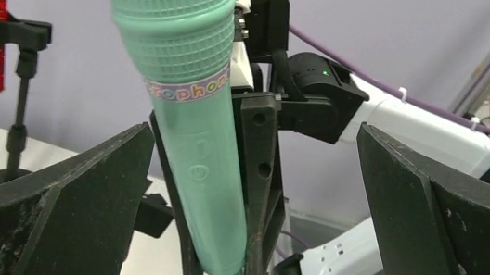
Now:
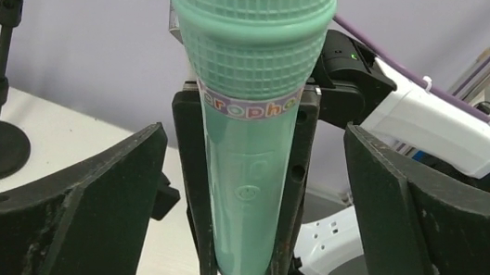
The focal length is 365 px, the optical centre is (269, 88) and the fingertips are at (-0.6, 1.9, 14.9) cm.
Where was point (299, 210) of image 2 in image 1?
[276, 209]
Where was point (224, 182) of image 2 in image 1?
[178, 166]
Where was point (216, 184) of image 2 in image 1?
[176, 171]
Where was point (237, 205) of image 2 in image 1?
[192, 185]
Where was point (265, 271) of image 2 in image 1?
[242, 261]
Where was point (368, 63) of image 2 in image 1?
[343, 79]
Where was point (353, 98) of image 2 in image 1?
[325, 109]
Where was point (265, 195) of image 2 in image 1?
[217, 177]
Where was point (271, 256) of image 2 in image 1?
[245, 247]
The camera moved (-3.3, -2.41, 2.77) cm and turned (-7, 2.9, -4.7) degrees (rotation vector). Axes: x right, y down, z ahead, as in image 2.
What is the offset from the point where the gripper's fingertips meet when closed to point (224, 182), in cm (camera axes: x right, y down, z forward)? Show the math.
Match in image 1: (178, 166)
Lens distortion: small
Without the rotation = (178, 166) rotated by (7, -2.9, 4.7) degrees = (156, 113)
Disparity in y = 113 - 182 = -69 px
Pixels from centre = 113 - 88 = 25 px
Depth = (focal length * move down - pixels from centre * move ahead) / disparity = (365 * (-2.41) - 25 * 2.77) / (-69) = (-879.65 - 69.25) / (-69) = -948.9 / (-69) = 13.8 cm
Right of the camera = (x - centre x) * depth / focal length = (224 - 269) * 13.8 / 365 = -1.7 cm
Down from the camera = (y - centre y) * depth / focal length = (182 - 88) * 13.8 / 365 = 3.6 cm
From the fingertips = (right, down, depth) - fingertips = (-1.7, 3.6, 13.8) - (-0.6, 1.9, 14.9) = (-1.1, 1.7, -1.1) cm
Would the fingertips close on that exact spot? yes
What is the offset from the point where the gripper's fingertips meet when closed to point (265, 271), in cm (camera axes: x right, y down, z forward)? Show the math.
Match in image 1: (242, 261)
Lens distortion: small
Without the rotation = (242, 261) rotated by (7, -2.9, 4.7) degrees = (213, 207)
Disparity in y = 207 - 271 = -64 px
Pixels from centre = 207 - 88 = 119 px
Depth = (focal length * move down - pixels from centre * move ahead) / disparity = (365 * (-2.41) - 119 * 2.77) / (-64) = (-879.65 - 329.63) / (-64) = -1209.28 / (-64) = 18.9 cm
Right of the camera = (x - centre x) * depth / focal length = (265 - 269) * 18.9 / 365 = -0.2 cm
Down from the camera = (y - centre y) * depth / focal length = (271 - 88) * 18.9 / 365 = 9.5 cm
From the fingertips = (right, down, depth) - fingertips = (-0.2, 9.5, 18.9) - (-0.6, 1.9, 14.9) = (0.4, 7.6, 4.0) cm
Would the fingertips close on that exact spot? no
